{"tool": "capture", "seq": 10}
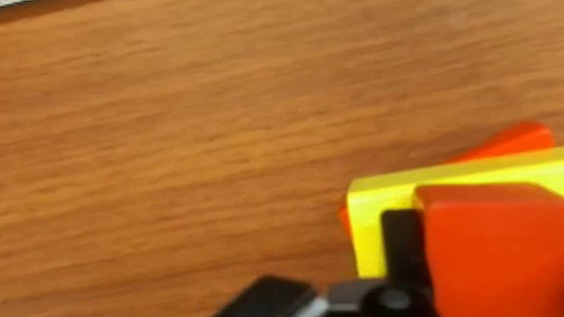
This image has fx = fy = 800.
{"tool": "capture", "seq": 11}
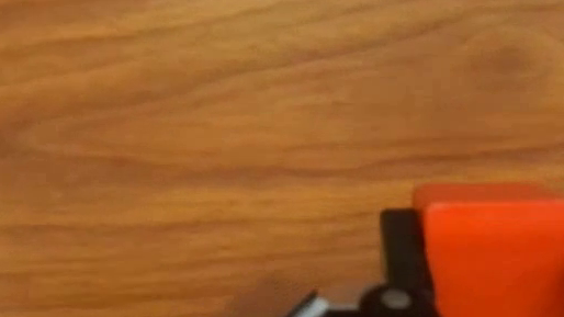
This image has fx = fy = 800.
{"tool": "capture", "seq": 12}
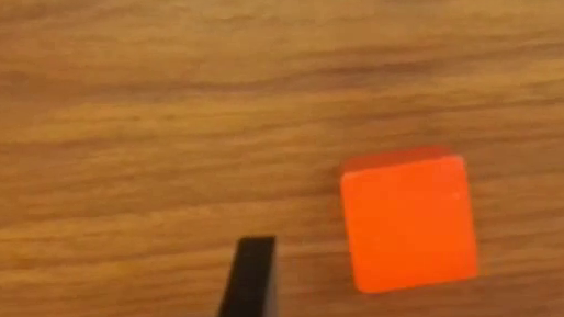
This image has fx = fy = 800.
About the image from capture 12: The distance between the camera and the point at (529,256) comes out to 21.3 cm.
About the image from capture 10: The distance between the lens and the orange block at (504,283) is 14.9 cm.
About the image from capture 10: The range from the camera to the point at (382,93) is 24.2 cm.
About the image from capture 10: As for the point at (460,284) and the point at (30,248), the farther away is the point at (30,248).
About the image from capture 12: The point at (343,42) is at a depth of 21.1 cm.
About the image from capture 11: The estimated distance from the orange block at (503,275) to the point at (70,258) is 12.7 cm.
